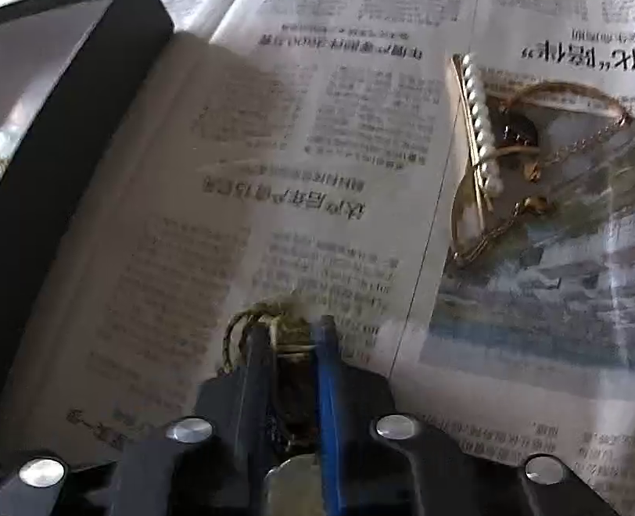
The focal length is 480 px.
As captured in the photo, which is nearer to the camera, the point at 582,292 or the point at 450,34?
the point at 582,292

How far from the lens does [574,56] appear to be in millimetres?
150

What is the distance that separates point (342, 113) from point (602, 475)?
0.456 ft

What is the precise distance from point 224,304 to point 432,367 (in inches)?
2.52

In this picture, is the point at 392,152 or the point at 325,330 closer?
the point at 325,330

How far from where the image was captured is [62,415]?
0.468 feet

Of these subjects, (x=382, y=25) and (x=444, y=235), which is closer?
(x=444, y=235)

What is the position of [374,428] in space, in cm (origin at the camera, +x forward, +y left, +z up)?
(8.4, -1.1, -3.1)

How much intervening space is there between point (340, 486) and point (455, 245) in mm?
81

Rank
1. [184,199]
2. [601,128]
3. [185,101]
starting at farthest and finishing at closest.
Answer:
[185,101]
[184,199]
[601,128]

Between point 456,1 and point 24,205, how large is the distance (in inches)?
7.42

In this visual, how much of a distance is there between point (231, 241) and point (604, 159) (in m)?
0.124

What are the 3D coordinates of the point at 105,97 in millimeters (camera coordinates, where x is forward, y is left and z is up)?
(182, 90, 67)

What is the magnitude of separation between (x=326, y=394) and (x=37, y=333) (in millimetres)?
124

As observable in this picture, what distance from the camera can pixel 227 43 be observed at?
19.4 cm

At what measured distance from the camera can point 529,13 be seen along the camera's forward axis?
162 millimetres

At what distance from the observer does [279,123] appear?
0.547 ft

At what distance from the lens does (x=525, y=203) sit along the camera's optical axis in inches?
5.23

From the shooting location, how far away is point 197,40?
0.664 ft

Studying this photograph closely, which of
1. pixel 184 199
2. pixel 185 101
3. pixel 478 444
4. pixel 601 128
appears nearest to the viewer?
pixel 478 444

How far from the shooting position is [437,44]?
0.165 meters

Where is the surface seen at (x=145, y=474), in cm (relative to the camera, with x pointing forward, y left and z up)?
(6.9, 2.7, -3.6)

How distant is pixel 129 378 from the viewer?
142 millimetres
